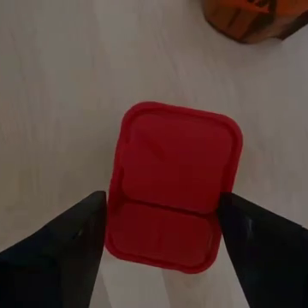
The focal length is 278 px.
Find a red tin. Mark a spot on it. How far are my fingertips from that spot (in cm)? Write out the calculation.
Where the fingertips would meet: at (165, 205), depth ≈ 11.0 cm
Red tin: at (174, 185), depth ≈ 10.7 cm
Ahead = object depth − fingertip depth = 10.7 − 11.0 = -0.3 cm
Right of the fingertips ≈ 0.3 cm
Down from the fingertips ≈ -0.8 cm
Total distance = √(ahead² + right² + down²) = √((-0.3)² + 0.3² + (-0.8)²) = 0.9 cm
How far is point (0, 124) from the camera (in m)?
0.191
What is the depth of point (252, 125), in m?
0.177
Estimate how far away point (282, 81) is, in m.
0.172
